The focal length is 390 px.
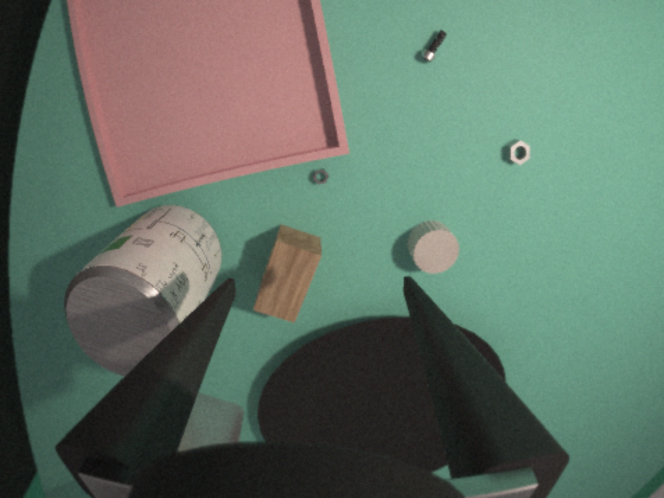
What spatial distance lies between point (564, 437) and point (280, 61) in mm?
535

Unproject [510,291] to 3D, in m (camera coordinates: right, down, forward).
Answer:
(0.154, 0.037, 0.313)

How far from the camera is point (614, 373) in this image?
37.1 cm

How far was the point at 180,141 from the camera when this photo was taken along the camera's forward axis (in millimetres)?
250

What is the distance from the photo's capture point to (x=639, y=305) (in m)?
0.332

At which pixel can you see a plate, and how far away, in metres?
(361, 392), 0.346 metres

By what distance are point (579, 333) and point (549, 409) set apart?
0.367ft

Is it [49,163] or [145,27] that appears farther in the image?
[49,163]

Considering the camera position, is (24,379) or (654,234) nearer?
(654,234)

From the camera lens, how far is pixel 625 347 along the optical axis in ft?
1.165

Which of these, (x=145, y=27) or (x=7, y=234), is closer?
(x=145, y=27)

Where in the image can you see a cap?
(433, 246)

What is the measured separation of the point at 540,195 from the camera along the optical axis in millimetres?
279

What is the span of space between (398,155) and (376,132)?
22 mm

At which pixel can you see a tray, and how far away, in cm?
(203, 50), 22.6 cm

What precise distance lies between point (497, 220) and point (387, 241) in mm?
89

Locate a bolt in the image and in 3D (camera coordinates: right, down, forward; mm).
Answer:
[433, 47], at (67, -132, 228)

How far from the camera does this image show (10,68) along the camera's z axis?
16.54 inches

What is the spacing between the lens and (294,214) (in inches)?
10.97

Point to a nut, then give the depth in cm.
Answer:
(325, 173), 26.2 cm

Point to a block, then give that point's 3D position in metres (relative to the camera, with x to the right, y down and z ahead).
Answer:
[288,273], at (-0.029, 0.016, 0.261)

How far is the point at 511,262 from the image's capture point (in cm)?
30.2

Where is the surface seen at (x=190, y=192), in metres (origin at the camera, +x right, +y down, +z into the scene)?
(-0.103, -0.041, 0.268)
